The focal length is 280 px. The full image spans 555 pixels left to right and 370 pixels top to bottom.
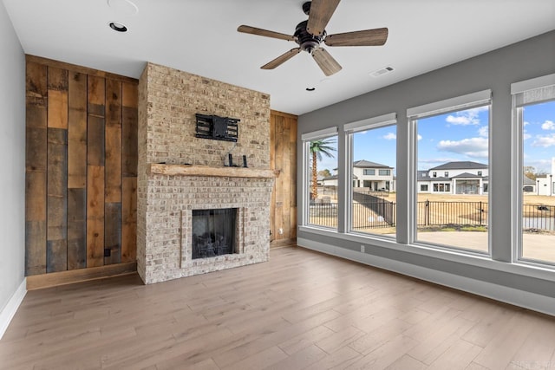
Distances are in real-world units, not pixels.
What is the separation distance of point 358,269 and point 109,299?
11.2 ft

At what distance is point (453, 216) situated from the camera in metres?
3.90

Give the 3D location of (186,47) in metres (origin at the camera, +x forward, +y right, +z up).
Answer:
(3.33, -1.09, 1.65)

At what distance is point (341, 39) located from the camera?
7.93ft

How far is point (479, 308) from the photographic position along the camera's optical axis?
2996 mm

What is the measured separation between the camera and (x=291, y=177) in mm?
6277

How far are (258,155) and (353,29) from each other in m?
2.53

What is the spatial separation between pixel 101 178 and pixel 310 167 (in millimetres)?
3963

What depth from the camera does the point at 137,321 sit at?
272 cm

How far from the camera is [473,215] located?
3648 millimetres

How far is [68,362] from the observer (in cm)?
208

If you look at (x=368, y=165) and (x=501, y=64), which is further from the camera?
(x=368, y=165)

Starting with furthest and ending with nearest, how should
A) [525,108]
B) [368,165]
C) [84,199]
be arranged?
[368,165] > [84,199] > [525,108]

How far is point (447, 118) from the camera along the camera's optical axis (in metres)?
3.88

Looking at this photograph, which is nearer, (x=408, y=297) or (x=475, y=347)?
(x=475, y=347)

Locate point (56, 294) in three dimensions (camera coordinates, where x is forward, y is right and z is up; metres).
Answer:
(3.35, -2.66, -1.32)

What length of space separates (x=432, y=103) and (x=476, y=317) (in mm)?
2688

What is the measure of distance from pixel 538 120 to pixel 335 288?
3.01 meters

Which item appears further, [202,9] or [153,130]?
[153,130]

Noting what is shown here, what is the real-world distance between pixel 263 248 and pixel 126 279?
2118mm

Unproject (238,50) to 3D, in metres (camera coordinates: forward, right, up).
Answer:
(3.41, -0.48, 1.64)

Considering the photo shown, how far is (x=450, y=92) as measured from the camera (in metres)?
3.68

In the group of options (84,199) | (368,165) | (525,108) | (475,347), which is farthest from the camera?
(368,165)
